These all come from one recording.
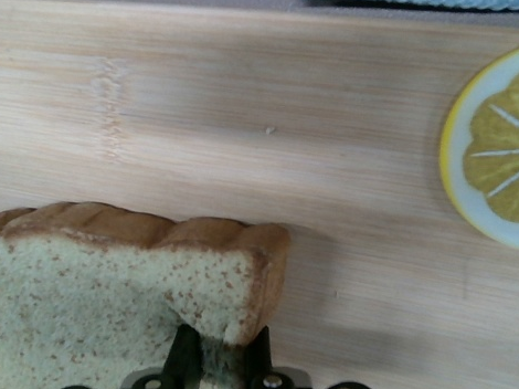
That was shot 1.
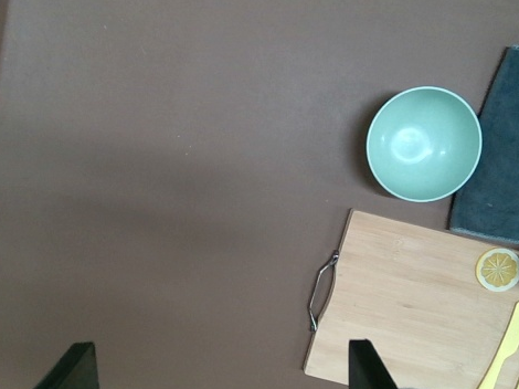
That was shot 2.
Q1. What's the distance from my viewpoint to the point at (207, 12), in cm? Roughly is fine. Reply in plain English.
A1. I'd estimate 53cm.

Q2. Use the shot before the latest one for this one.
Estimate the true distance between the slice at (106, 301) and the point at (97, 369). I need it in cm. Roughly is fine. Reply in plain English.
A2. Best guess: 4cm.

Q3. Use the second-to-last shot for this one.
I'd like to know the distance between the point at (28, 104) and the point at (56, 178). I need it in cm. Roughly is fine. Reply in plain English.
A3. Around 3cm.

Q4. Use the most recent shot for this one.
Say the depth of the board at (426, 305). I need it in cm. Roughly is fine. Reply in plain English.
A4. Roughly 57cm.

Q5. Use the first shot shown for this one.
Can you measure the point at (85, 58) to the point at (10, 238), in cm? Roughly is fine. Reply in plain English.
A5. Close to 7cm.

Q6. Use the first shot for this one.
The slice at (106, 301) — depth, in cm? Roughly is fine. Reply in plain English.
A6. 15cm, roughly.

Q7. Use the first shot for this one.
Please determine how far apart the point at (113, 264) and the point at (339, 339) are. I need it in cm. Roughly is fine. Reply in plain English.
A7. About 8cm, straight-line.

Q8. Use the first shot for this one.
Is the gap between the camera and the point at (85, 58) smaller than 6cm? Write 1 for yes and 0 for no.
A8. 0

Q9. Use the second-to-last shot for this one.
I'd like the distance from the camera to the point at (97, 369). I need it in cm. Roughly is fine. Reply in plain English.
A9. It's roughly 17cm from the lens.

